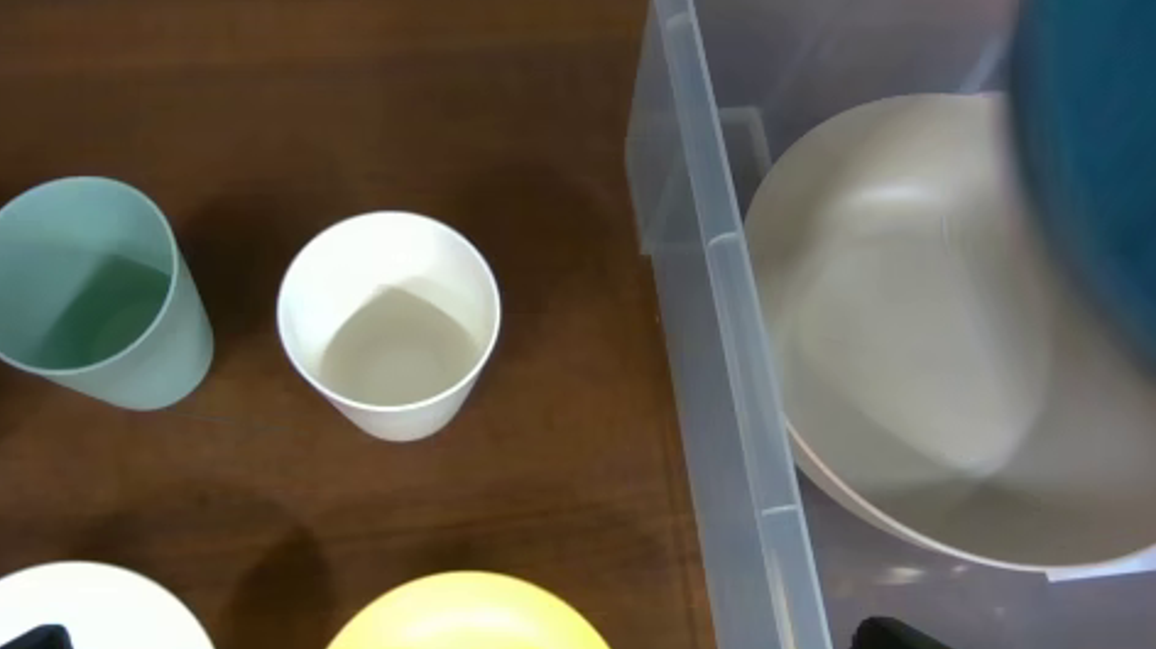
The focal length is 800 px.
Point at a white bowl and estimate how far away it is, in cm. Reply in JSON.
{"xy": [990, 432], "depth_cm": 35.2}
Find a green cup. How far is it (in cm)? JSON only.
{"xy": [82, 295], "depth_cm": 34.0}
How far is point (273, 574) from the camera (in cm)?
33.1
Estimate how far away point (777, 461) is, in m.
0.214
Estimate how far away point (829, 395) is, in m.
0.357
